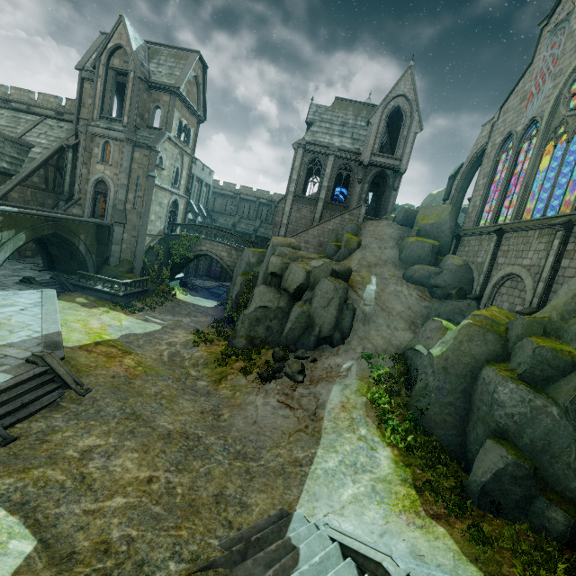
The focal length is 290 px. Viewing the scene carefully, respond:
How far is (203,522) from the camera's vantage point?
24.8 ft

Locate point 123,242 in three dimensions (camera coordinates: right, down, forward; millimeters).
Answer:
(-15336, -4244, 26891)

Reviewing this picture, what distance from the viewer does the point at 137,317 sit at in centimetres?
2164

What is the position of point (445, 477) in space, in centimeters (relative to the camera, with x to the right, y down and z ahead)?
(554, 664, 1010)

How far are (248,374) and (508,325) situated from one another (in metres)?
12.3

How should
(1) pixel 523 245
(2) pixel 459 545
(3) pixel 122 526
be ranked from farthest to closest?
(1) pixel 523 245 → (2) pixel 459 545 → (3) pixel 122 526

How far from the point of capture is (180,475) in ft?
28.8

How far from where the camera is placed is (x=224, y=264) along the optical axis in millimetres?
29641

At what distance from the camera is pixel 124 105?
81.3 feet

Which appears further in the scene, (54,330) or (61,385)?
(54,330)

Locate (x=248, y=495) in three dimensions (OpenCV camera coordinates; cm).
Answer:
(-119, 629, 873)

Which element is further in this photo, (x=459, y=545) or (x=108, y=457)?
(x=108, y=457)

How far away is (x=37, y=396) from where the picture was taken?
999 centimetres

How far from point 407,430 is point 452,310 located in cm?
808

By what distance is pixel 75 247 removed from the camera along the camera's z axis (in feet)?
72.6

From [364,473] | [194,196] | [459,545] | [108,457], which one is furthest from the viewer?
[194,196]

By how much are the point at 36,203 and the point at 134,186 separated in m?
9.31

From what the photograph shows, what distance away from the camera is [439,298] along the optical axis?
20.1 meters

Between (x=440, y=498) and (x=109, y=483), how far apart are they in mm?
10071

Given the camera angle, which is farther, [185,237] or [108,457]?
[185,237]

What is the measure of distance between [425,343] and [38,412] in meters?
16.1

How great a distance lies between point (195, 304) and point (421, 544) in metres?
25.0

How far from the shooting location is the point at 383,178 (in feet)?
108
